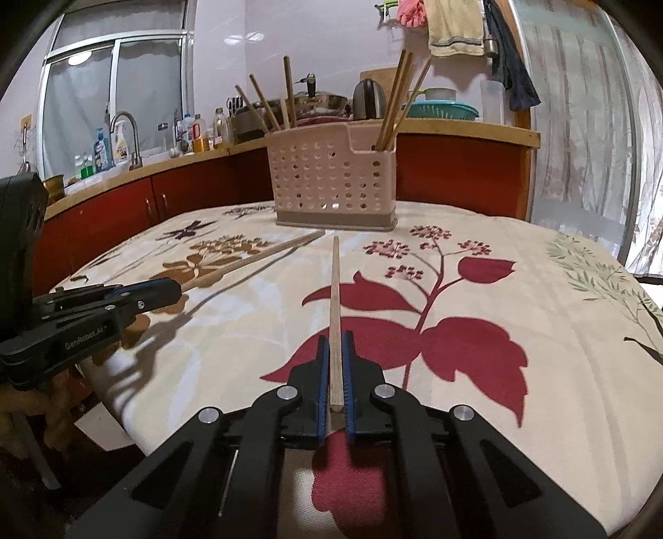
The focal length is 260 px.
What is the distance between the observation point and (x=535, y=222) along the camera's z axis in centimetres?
101.2

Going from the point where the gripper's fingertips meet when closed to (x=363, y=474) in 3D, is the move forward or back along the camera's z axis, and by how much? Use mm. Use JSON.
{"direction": "back", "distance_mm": 48}

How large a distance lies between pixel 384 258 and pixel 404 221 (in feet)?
0.464

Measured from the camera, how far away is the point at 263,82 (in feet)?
4.278

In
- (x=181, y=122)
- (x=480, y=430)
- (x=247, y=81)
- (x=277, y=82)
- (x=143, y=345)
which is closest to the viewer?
(x=480, y=430)

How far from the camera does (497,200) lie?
502 mm

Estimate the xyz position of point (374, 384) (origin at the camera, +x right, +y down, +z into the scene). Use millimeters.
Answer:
(14, 35, 80)

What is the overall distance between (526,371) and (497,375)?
22 mm

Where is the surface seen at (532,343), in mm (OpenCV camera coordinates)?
(133, 43, 128)

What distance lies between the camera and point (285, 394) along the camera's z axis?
2.86 inches

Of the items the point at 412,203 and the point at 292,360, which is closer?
the point at 292,360

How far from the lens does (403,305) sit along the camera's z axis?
0.183 m

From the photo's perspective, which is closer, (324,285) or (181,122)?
(324,285)

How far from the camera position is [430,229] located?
32.8cm

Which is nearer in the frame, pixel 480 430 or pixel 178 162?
pixel 480 430

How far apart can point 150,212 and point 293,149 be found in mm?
757

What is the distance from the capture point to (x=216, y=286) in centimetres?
22.7

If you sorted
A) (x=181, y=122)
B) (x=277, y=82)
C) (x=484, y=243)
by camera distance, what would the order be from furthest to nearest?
(x=277, y=82), (x=181, y=122), (x=484, y=243)

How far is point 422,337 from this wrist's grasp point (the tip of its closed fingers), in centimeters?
5.8

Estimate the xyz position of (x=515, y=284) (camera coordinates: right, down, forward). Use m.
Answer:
(0.167, 0.005, 0.191)

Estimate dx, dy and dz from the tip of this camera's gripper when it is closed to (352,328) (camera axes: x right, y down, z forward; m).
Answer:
(0.011, -0.005, 0.034)

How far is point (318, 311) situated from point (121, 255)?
44.9 cm

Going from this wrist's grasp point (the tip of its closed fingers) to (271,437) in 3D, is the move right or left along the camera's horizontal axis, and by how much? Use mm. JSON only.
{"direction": "left", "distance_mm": 17}

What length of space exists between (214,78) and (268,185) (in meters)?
1.185

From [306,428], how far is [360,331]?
10.2 cm

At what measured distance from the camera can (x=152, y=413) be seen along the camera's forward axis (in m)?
0.102

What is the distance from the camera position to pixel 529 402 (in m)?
0.093
